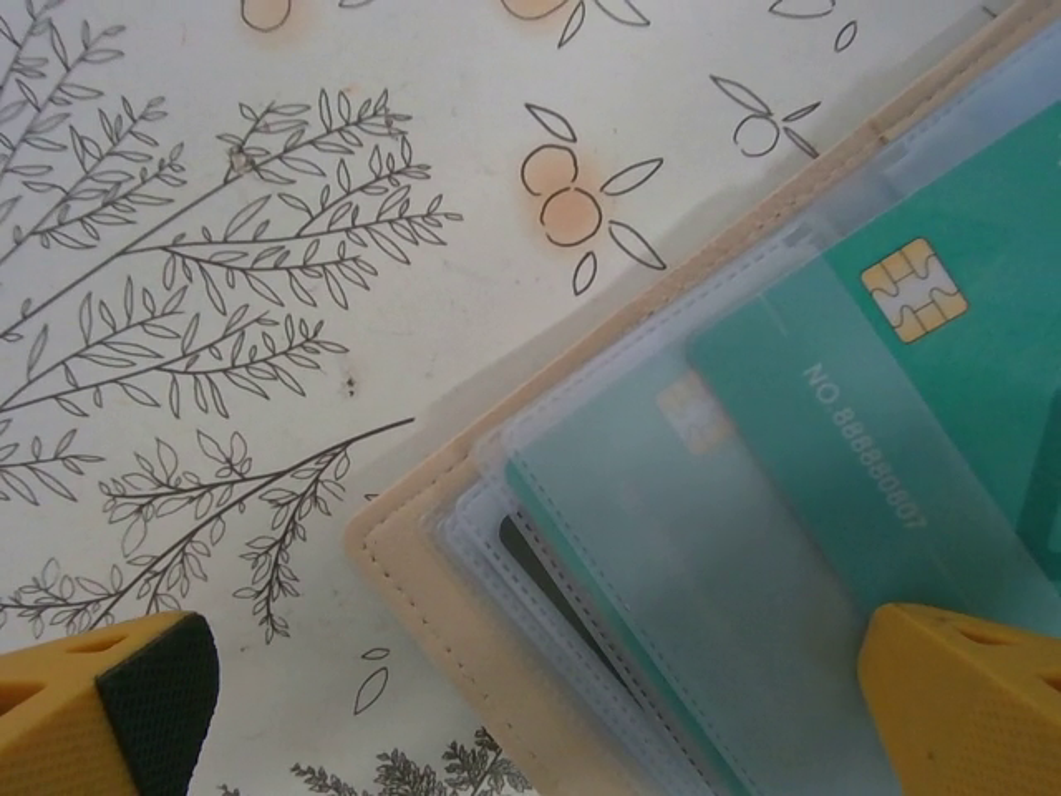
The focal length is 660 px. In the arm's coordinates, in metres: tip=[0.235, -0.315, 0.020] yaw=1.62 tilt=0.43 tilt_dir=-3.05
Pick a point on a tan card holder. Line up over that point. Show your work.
Tan card holder: pixel (539, 720)
Where the gripper would land: (537, 635)
Error right in the image ≈ -0.001 m
Error up in the image ≈ -0.018 m
Image right, in the arm's axes = (cos(yaw), sin(yaw)) = (cos(1.62), sin(1.62)) = (-0.049, 0.999)
Image up, in the arm's axes = (-sin(yaw), cos(yaw)) = (-0.999, -0.049)
Move = error right × image right + error up × image up = -0.001 × (-0.049, 0.999) + (-0.018) × (-0.999, -0.049) = (0.018, 0.000) m
Target = tip + move = (0.235, -0.315) + (0.018, 0.000) = (0.253, -0.315) m
Distance to move = √(0.018² + 0.000²) = 0.018 m
Lined up to begin with (within 0.02 m)? 0.018 < 0.02, so yes
